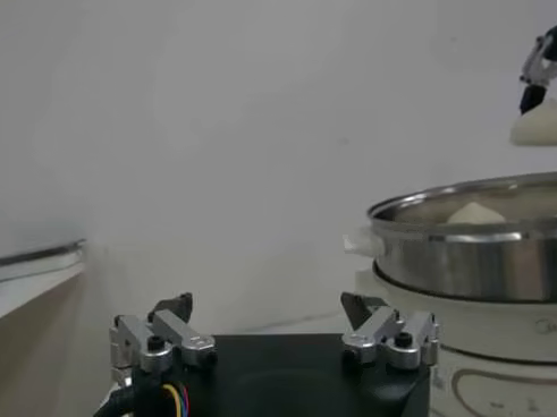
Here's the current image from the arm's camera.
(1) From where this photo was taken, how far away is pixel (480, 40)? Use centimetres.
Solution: 70.0
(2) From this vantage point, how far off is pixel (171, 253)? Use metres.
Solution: 0.701
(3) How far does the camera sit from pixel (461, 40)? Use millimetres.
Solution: 698
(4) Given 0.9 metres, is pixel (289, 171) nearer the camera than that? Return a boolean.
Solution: true
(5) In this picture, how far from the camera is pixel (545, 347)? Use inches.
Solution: 13.0
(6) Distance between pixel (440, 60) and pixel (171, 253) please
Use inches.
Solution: 24.0
